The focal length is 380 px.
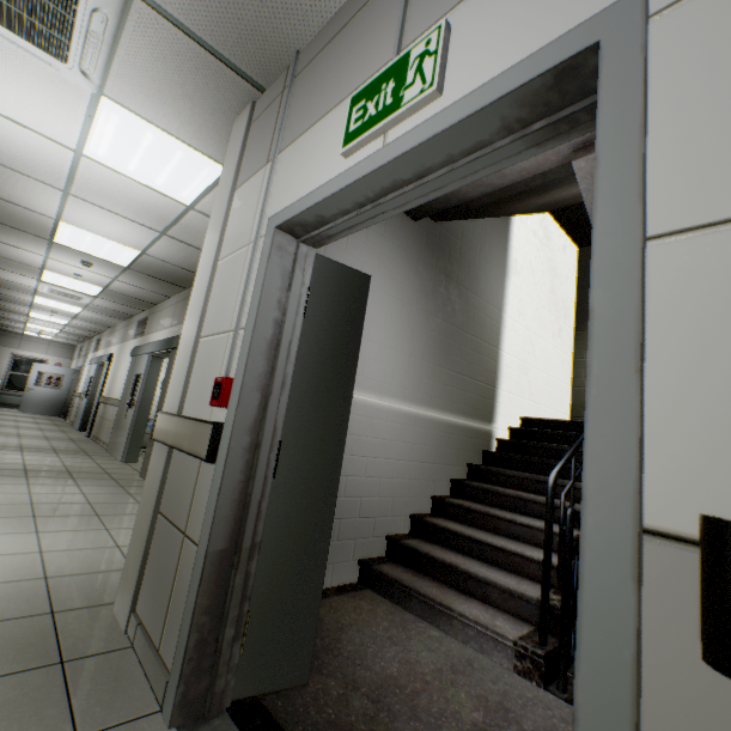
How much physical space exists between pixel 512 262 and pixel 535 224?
108 cm

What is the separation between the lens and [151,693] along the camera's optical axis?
5.34 ft

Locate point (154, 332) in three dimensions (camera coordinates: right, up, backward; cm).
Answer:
(-442, 71, -800)

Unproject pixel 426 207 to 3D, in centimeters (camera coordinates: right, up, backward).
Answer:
(57, 149, -358)

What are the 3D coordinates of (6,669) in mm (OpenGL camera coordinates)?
(-1522, -1288, -1631)

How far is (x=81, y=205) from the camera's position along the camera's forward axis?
4393 millimetres

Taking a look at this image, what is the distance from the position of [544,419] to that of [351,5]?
15.3 feet

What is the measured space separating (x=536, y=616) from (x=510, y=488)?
1.55 m

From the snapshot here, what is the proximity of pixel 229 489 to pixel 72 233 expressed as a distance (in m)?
5.53

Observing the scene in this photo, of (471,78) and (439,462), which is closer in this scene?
(471,78)

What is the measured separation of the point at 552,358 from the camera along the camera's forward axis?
6100 millimetres

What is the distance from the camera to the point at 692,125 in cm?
68

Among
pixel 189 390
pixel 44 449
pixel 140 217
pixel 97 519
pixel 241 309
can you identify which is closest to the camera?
pixel 241 309

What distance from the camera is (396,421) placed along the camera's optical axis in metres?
3.58

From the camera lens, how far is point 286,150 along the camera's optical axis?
6.60ft

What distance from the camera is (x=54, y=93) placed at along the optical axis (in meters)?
2.78

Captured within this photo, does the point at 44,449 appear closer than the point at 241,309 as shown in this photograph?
No

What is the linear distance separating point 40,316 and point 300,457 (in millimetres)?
14290

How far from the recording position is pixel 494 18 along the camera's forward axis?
1.11 m

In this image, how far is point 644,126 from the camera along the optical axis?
0.72 metres

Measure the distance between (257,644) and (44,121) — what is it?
4.11m

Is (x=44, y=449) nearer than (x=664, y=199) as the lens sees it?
No

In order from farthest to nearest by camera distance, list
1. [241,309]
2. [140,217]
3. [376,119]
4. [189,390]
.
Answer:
1. [140,217]
2. [189,390]
3. [241,309]
4. [376,119]
